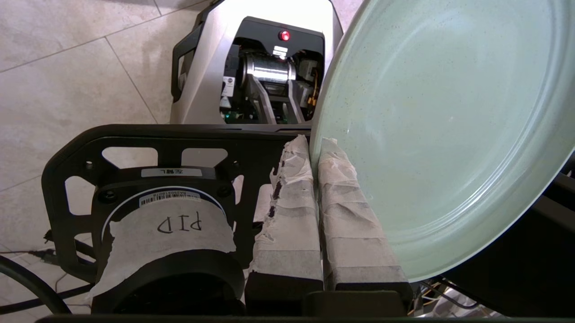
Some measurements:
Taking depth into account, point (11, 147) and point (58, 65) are 325 millimeters apart.
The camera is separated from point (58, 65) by 881 millimeters.
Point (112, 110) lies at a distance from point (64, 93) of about 142 millimeters.
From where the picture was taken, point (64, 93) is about 923 millimeters away.
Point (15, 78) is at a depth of 860 millimeters.
